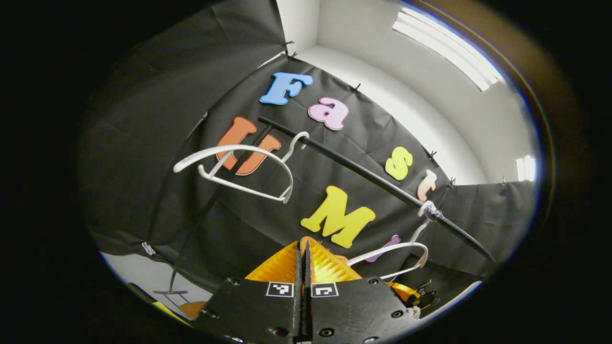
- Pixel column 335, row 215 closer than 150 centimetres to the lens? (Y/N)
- Y
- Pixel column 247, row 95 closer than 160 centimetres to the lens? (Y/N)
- Y
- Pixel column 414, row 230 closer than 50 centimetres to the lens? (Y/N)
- N
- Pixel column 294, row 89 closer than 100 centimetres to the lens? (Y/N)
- Y
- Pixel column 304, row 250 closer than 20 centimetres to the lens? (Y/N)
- Y
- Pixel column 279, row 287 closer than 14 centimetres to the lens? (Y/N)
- Y
